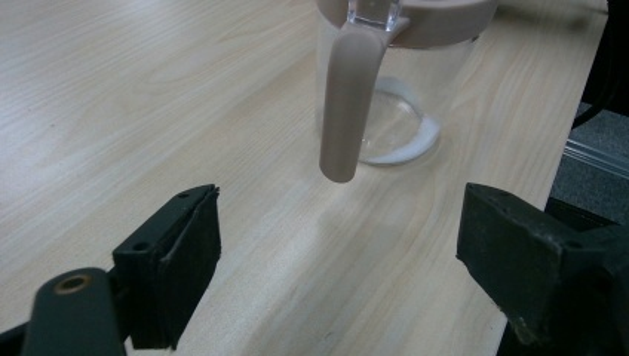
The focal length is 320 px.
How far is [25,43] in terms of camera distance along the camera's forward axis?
0.260 m

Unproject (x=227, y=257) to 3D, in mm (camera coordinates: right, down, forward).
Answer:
(-42, 38, 154)

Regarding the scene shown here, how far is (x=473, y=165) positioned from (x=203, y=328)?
16.9 cm

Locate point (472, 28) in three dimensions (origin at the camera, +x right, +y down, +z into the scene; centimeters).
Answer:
(6.3, -5.9, 12.7)

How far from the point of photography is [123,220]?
0.538 ft

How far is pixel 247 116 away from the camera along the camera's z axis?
8.43 inches

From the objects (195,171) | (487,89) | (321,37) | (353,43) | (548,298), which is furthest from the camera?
(487,89)

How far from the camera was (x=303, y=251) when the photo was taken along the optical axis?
157 mm

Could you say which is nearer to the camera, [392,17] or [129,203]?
[392,17]

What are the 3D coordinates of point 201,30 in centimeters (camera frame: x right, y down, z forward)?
(-10.0, -13.0, 28.1)

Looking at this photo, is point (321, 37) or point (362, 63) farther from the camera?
point (321, 37)

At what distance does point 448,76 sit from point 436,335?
11.6cm

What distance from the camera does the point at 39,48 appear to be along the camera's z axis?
0.257 meters

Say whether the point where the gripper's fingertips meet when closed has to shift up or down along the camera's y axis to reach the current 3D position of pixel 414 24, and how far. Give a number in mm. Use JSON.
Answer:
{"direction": "up", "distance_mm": 65}

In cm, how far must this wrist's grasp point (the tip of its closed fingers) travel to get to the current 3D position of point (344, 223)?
5.6

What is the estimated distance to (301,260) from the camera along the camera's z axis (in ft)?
0.505

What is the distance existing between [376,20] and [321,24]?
0.159ft

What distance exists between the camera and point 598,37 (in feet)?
0.946

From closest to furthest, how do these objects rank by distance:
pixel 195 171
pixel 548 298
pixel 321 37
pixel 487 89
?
1. pixel 548 298
2. pixel 321 37
3. pixel 195 171
4. pixel 487 89

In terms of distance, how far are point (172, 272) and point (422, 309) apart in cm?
11.3

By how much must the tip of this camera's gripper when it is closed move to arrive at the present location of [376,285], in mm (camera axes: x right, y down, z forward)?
(18, 42, 34)

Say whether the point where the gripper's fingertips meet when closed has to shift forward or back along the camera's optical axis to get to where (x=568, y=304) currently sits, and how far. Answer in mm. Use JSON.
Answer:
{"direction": "back", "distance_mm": 49}

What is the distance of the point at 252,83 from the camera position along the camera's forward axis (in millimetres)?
236

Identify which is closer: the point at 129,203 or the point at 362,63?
the point at 362,63

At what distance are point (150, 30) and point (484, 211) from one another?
0.304 meters

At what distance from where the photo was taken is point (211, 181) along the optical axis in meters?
0.181

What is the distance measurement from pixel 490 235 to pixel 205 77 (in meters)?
0.220
